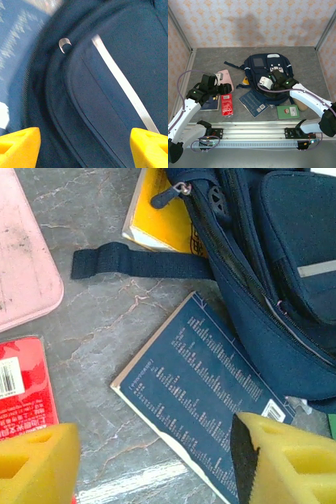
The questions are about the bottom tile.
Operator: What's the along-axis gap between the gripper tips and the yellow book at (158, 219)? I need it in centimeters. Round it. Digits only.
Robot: 24
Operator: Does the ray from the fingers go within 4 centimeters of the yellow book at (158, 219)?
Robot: yes
